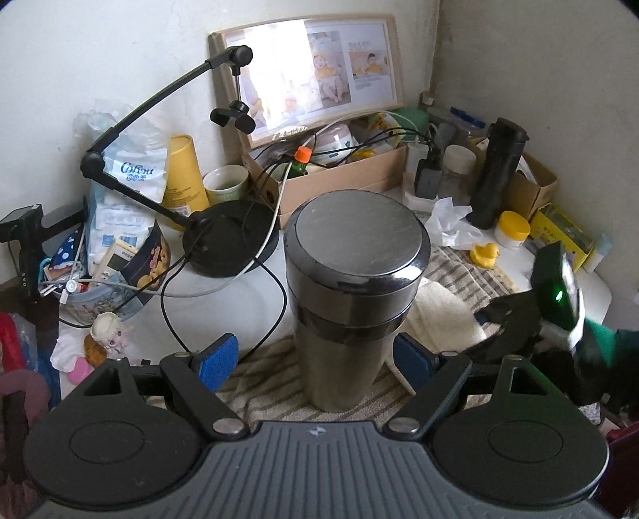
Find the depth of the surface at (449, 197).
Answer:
approx. 48.8 cm
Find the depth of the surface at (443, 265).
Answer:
approx. 44.6 cm
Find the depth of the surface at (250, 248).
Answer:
approx. 44.3 cm
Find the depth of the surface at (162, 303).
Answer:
approx. 38.7 cm
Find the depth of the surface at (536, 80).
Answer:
approx. 40.0 cm
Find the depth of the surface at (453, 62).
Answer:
approx. 55.9 cm
